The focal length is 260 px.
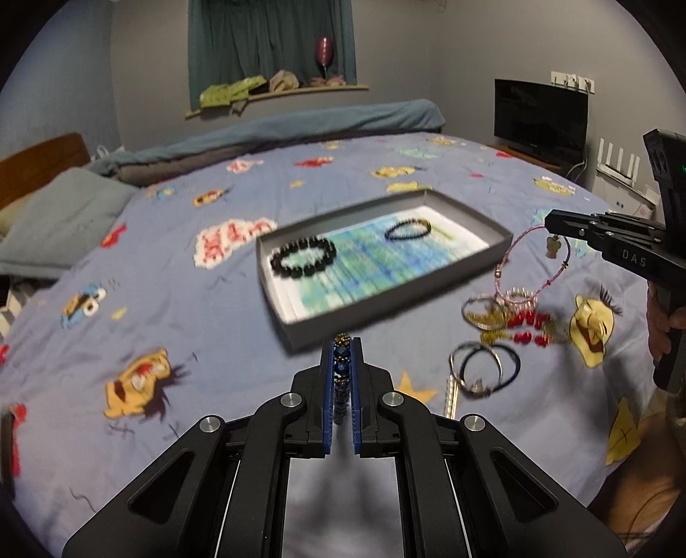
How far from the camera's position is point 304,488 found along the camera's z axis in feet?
0.439

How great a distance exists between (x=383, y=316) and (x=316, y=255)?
14.5 cm

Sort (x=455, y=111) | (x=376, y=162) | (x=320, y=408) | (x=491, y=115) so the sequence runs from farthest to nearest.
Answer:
(x=455, y=111), (x=491, y=115), (x=376, y=162), (x=320, y=408)

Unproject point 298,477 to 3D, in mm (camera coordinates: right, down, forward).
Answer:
(-30, 129, 140)

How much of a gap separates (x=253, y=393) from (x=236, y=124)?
7.546ft

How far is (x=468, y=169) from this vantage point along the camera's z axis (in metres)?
0.619

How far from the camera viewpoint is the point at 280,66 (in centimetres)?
199.0

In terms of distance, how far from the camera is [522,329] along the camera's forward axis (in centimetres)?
20.7

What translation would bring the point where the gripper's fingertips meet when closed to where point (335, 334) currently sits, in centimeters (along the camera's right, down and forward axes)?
(-0.7, 1.2, 10.8)

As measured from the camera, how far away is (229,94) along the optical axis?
62.16 inches

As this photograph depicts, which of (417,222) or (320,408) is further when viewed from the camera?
(417,222)

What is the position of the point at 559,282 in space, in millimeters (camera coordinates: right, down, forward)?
(267, -2, 246)

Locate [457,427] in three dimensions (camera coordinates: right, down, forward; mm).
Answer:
(32, 40, 61)

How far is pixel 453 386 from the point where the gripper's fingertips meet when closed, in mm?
112

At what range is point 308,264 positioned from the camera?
0.319 metres

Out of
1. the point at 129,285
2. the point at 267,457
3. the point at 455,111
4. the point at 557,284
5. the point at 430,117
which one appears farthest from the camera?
the point at 455,111

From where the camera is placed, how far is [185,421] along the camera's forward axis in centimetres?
16.5

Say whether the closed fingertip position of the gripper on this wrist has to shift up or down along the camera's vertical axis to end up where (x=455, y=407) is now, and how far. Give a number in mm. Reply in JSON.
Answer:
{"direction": "down", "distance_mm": 59}

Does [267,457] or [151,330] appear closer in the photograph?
[267,457]

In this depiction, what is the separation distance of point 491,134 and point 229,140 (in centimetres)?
173.7

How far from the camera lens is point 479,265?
10.79 inches

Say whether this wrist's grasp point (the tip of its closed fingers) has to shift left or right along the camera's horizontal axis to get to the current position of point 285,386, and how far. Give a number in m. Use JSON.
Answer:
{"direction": "left", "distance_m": 0.047}

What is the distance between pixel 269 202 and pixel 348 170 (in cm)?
25.3

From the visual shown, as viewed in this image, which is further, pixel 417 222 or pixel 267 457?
pixel 417 222

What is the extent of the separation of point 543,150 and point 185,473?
1.835 meters

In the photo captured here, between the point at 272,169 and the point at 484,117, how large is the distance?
172.8 cm

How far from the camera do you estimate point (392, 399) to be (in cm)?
7.3
